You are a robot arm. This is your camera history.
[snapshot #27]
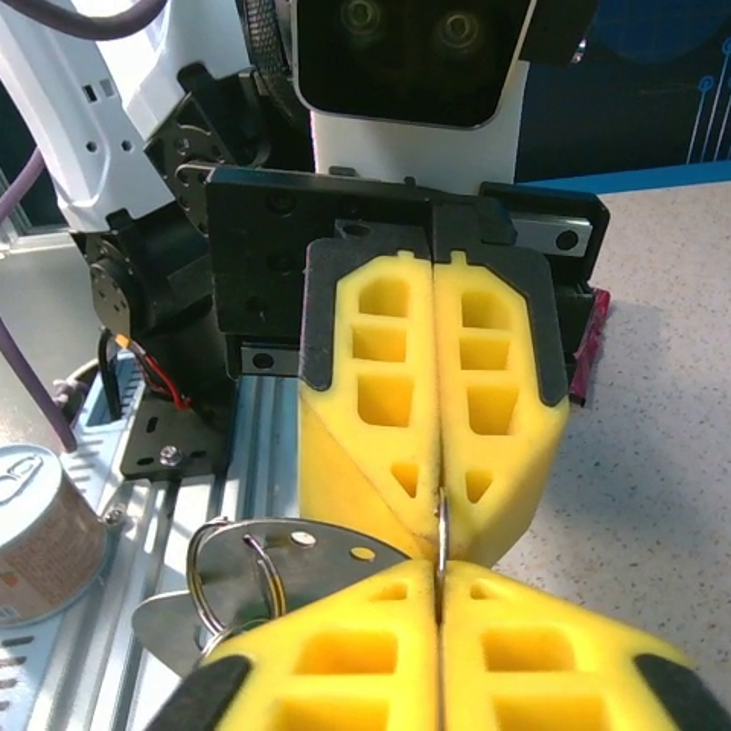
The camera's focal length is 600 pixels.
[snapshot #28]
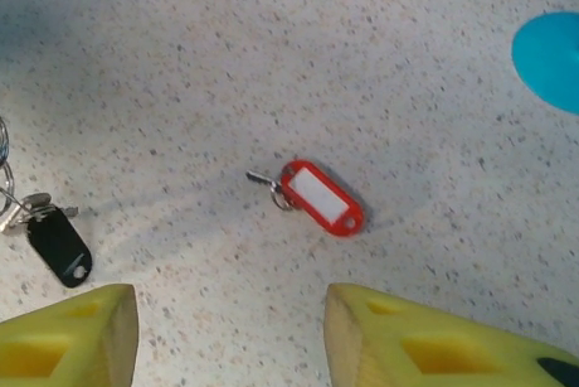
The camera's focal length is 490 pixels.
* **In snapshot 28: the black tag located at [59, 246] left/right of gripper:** left
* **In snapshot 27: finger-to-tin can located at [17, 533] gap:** 11.2 in
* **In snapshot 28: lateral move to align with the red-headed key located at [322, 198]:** right by 1.9 in
